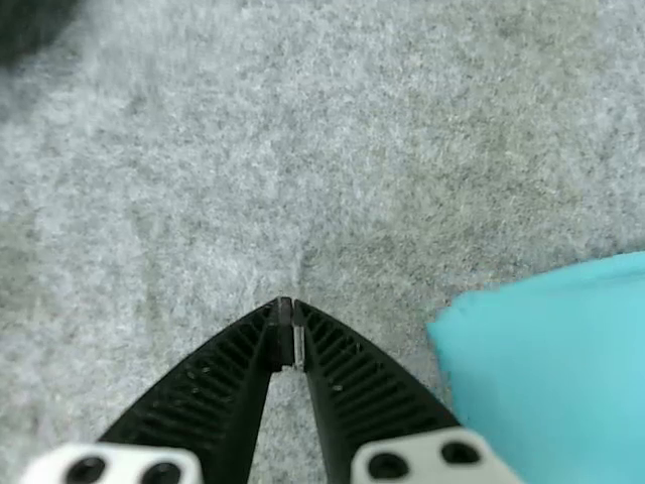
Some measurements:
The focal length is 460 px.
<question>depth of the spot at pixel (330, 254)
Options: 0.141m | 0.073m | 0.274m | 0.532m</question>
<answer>0.141m</answer>
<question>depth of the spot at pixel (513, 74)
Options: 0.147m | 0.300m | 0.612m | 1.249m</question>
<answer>0.147m</answer>
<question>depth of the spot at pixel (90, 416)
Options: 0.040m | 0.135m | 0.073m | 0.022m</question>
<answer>0.135m</answer>
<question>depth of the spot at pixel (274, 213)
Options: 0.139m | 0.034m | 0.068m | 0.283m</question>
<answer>0.139m</answer>
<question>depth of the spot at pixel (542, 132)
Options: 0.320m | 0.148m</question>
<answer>0.148m</answer>
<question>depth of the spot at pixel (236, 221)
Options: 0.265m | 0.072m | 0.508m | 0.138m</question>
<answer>0.138m</answer>
